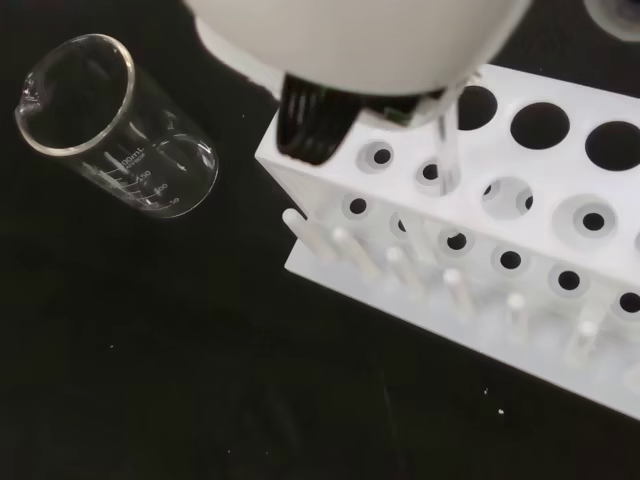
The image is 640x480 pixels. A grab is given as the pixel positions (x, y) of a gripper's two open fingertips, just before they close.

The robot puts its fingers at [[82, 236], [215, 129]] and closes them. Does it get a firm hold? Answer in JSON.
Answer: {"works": false, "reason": "slips"}

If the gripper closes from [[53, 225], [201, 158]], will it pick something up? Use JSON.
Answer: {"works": false, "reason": "slips"}

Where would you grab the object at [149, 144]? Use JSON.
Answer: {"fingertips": [[51, 183], [161, 58]]}

